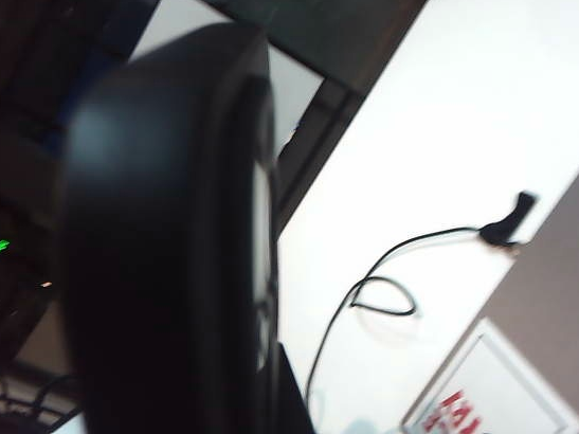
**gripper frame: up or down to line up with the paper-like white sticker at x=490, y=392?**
down

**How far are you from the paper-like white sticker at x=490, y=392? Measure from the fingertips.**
23.0 centimeters

